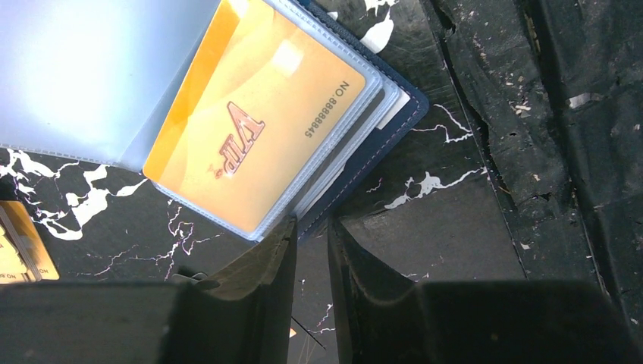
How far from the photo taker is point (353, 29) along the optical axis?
0.118 m

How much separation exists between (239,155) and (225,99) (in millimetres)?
22

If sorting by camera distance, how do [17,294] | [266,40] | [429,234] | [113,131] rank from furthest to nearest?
[429,234]
[113,131]
[266,40]
[17,294]

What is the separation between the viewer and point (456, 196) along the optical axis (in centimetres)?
14.2

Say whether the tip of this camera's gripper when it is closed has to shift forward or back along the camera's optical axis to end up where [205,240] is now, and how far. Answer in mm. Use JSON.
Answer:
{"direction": "forward", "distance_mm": 20}

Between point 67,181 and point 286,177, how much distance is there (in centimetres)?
11.6

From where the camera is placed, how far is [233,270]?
0.281ft

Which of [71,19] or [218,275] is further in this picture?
[71,19]

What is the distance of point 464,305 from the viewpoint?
3.2 centimetres

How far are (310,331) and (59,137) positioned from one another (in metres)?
0.155

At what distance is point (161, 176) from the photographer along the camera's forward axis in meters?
0.138

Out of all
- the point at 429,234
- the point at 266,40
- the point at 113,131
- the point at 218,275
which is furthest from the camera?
the point at 429,234

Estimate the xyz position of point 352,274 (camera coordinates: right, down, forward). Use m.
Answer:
(0.009, 0.022, 0.082)

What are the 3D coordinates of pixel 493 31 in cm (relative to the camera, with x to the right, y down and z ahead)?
(6.7, -5.8, 12.1)

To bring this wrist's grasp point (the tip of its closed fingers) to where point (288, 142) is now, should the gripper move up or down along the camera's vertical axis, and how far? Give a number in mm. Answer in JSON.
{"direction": "up", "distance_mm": 34}

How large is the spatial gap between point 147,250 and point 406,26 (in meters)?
0.166

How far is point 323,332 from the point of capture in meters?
0.189

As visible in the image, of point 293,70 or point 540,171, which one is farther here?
point 540,171

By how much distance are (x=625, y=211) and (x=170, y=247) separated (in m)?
0.215

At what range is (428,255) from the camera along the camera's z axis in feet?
0.516

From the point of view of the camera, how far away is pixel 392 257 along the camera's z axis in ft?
0.526

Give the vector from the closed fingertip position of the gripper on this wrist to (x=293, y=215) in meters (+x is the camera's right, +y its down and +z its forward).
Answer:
(-0.008, -0.004, -0.004)

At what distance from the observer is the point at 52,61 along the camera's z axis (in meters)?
0.114

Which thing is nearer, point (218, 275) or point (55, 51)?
point (218, 275)

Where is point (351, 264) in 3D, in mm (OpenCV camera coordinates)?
(10, 22, 89)

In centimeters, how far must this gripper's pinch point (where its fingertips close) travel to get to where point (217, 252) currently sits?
5.7
